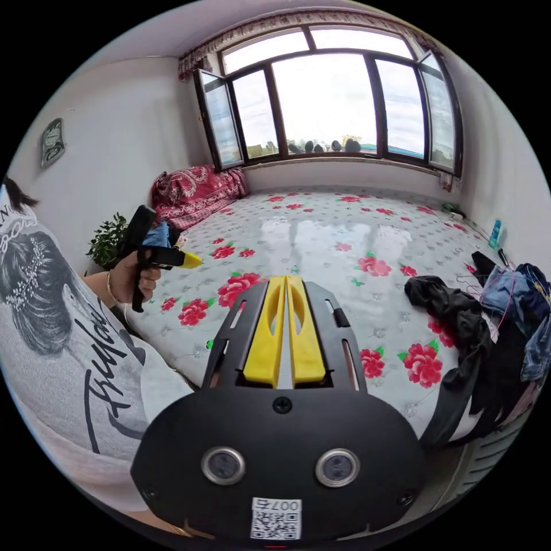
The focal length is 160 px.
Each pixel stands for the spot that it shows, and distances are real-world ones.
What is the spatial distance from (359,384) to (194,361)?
436mm

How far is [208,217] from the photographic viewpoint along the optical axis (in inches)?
54.30

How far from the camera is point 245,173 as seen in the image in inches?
64.61

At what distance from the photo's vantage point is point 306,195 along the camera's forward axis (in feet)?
4.588

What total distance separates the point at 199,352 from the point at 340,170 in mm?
1806

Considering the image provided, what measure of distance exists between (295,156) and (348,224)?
1308 mm

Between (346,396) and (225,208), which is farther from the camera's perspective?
(225,208)

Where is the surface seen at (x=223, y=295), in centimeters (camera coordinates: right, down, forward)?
(-18.5, 4.5, 54.5)

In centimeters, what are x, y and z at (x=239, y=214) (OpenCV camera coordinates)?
(-31.1, -57.0, 125.6)

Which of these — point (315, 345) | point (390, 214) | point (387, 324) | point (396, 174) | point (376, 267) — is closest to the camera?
point (315, 345)

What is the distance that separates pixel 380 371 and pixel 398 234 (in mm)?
740

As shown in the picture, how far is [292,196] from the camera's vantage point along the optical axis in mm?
1413

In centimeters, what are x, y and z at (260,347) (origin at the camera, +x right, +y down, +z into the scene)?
(-0.7, 2.9, 7.0)

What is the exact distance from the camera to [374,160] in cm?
109.8

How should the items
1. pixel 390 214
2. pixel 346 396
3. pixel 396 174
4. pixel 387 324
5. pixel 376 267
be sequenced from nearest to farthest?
pixel 346 396 → pixel 387 324 → pixel 376 267 → pixel 390 214 → pixel 396 174

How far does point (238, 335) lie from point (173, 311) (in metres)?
0.586

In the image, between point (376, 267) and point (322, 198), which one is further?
point (322, 198)

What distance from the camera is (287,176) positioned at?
1.539 m

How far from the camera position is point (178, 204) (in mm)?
1201

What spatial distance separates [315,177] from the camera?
144.8 cm

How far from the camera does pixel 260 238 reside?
0.838 meters

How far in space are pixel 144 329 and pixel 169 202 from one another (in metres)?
1.250

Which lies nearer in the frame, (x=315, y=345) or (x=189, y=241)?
(x=315, y=345)
